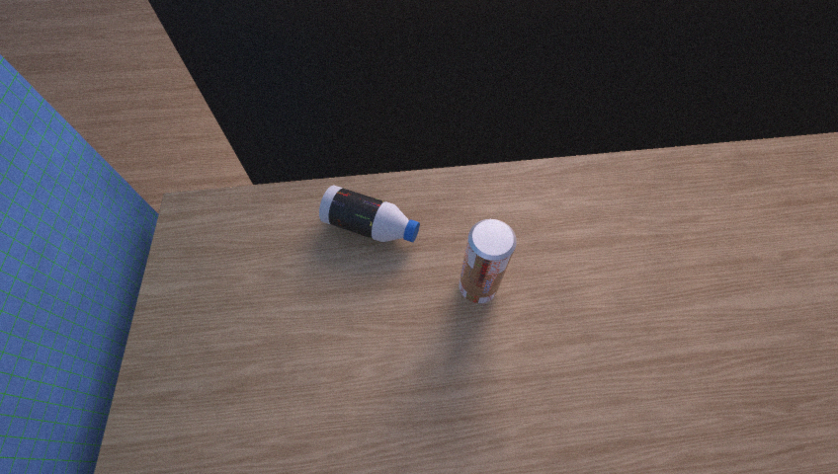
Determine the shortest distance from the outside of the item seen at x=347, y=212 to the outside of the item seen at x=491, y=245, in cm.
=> 8.0 centimeters
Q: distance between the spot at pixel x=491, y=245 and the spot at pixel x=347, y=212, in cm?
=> 22.0 centimeters
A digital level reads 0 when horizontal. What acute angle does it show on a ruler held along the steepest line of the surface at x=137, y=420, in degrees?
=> 0 degrees
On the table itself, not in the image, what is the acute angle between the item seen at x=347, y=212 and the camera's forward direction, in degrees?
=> 69 degrees
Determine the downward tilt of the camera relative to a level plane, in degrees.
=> 60 degrees
